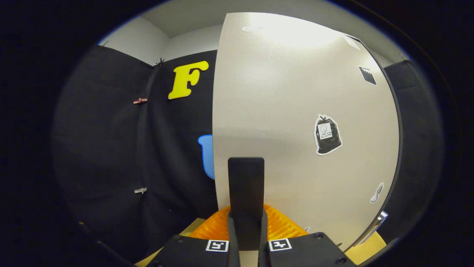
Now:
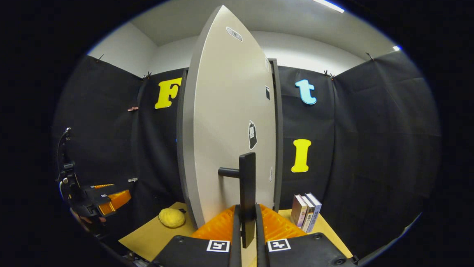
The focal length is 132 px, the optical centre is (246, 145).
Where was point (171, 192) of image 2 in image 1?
[189, 206]
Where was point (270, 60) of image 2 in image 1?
[354, 38]
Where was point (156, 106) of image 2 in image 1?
[170, 96]
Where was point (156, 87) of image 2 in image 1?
[170, 74]
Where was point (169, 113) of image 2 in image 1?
[189, 103]
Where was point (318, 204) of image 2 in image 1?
[383, 217]
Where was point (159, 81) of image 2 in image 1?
[175, 66]
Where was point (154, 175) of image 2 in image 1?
[167, 185]
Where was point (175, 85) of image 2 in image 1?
[196, 70]
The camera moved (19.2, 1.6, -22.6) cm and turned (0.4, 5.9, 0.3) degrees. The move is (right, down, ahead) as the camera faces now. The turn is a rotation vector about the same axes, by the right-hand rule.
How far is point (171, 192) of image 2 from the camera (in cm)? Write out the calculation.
Same point in image 1: (189, 206)
Lens distortion: too large to triangulate
Depth by eye ≈ 91.7 cm
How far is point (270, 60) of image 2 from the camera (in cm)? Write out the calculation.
Same point in image 1: (354, 38)
Lens distortion: too large to triangulate
Depth by eye ≈ 37.7 cm
